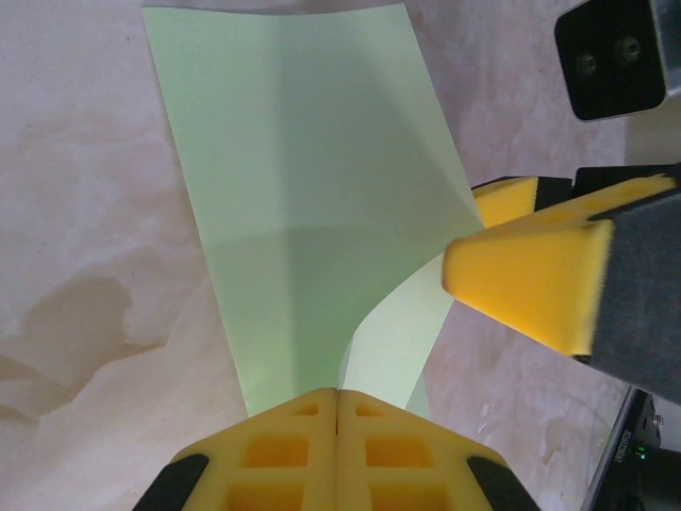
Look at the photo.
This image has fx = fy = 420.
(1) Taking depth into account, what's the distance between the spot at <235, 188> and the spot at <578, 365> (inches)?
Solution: Best guess: 12.6 in.
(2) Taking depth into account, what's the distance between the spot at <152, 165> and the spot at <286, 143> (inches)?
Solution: Best guess: 2.0 in.
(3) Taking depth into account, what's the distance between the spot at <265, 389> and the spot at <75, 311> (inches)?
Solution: Best guess: 2.5 in.
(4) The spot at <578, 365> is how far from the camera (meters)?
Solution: 0.334 m.
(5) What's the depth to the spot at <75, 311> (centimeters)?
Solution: Estimated at 10.7 cm.
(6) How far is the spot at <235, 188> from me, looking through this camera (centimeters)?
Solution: I'd say 14.1 cm.
